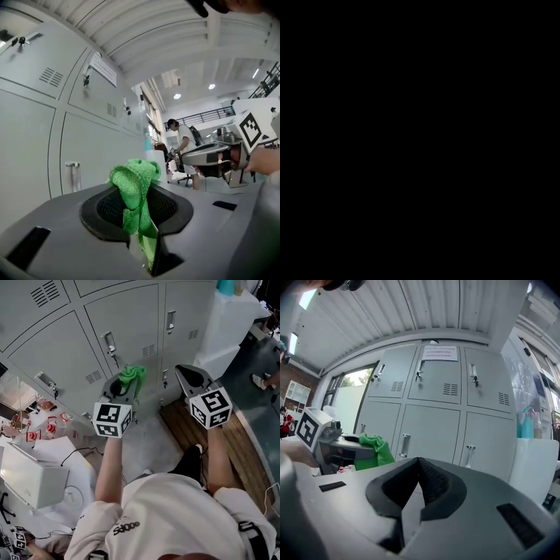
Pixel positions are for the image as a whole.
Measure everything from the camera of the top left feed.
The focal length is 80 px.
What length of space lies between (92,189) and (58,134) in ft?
0.664

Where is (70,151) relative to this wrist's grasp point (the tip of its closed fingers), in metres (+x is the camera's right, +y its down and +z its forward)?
(-0.192, -0.020, 0.076)

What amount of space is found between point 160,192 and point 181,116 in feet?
22.758

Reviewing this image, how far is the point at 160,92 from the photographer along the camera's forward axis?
4.885 metres

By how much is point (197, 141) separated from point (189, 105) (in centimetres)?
602.1

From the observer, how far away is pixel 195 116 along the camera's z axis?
5562 millimetres

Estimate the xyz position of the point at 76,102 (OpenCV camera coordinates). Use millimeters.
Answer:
(-215, -130, 220)

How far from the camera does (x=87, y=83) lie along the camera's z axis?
0.767 feet

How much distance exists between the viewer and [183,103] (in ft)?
19.543

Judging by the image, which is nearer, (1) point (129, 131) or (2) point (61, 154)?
(2) point (61, 154)

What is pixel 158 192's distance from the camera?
8.0 cm

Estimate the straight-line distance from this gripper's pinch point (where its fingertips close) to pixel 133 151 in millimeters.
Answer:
403

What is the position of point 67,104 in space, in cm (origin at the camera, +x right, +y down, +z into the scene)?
(-22.5, -11.2, 18.9)

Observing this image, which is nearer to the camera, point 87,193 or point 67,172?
point 87,193

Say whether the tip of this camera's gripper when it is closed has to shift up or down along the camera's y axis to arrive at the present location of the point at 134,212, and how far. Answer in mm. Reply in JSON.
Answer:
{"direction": "down", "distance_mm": 41}

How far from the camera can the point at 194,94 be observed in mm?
5081

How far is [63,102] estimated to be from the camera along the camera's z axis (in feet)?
0.587

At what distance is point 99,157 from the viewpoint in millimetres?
278

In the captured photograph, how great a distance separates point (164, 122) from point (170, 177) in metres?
5.423

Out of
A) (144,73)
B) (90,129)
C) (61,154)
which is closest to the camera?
(61,154)

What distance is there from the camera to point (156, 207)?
8.2 centimetres

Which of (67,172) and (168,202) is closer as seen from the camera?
(168,202)

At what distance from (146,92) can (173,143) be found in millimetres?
3820

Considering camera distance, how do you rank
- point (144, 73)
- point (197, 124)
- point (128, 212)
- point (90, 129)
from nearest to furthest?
point (128, 212), point (90, 129), point (144, 73), point (197, 124)

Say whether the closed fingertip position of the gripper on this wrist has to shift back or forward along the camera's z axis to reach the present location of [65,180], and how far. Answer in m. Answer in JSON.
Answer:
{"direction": "forward", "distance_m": 0.044}

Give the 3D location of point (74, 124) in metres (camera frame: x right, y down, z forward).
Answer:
(-0.202, -0.049, 0.210)

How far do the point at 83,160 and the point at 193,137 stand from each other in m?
1.515
